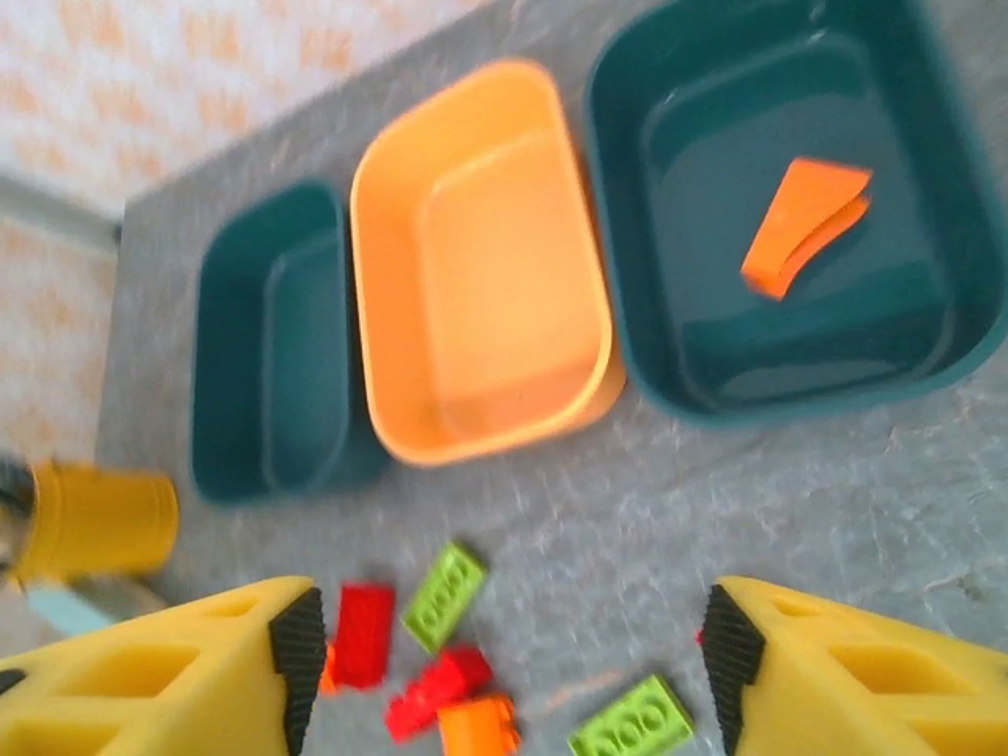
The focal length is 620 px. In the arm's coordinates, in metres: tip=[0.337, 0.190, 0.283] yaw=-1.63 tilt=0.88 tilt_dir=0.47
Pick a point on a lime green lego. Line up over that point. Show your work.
Lime green lego: at (457, 575)
Going straight down, the gripper lands at: (780, 563)
Gap right in the picture ~ -0.193 m
Gap up in the picture ~ -0.010 m
Picture right, in the arm's axes = (cos(yaw), sin(yaw)) = (cos(-1.63), sin(-1.63)) = (-0.059, -0.998)
Picture up, in the arm's axes = (-sin(yaw), cos(yaw)) = (0.998, -0.059)
Move = gap right * picture right + gap up * picture up = -0.193 * (-0.059, -0.998) + (-0.010) * (0.998, -0.059) = (0.001, 0.193) m
Goal = tip + move = (0.337, 0.190) + (0.001, 0.193) = (0.338, 0.383) m
Length of the move = sqrt(0.001**2 + 0.193**2) = 0.193 m
Already lined up (within 0.02 m)? 0.193 >= 0.02, so no
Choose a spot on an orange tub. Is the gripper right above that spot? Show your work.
Orange tub: at (489, 337)
Going straight down, the gripper lands at: (780, 563)
Gap right in the picture ~ -0.171 m
Gap up in the picture ~ 0.147 m
Picture right, in the arm's axes = (cos(yaw), sin(yaw)) = (cos(-1.63), sin(-1.63)) = (-0.059, -0.998)
Picture up, in the arm's axes = (-sin(yaw), cos(yaw)) = (0.998, -0.059)
Move = gap right * picture right + gap up * picture up = -0.171 * (-0.059, -0.998) + 0.147 * (0.998, -0.059) = (0.157, 0.162) m
Goal = tip + move = (0.337, 0.190) + (0.157, 0.162) = (0.494, 0.352) m
Length of the move = sqrt(0.157**2 + 0.162**2) = 0.226 m
Lined up (within 0.02 m)? 0.226 >= 0.02, so no
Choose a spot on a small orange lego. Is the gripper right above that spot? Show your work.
Small orange lego: at (478, 728)
Going straight down, the gripper lands at: (780, 563)
Gap right in the picture ~ -0.166 m
Gap up in the picture ~ -0.092 m
Picture right, in the arm's axes = (cos(yaw), sin(yaw)) = (cos(-1.63), sin(-1.63)) = (-0.059, -0.998)
Picture up, in the arm's axes = (-sin(yaw), cos(yaw)) = (0.998, -0.059)
Move = gap right * picture right + gap up * picture up = -0.166 * (-0.059, -0.998) + (-0.092) * (0.998, -0.059) = (-0.082, 0.171) m
Goal = tip + move = (0.337, 0.190) + (-0.082, 0.171) = (0.255, 0.361) m
Length of the move = sqrt((-0.082)**2 + 0.171**2) = 0.190 m
Lined up (within 0.02 m)? 0.190 >= 0.02, so no
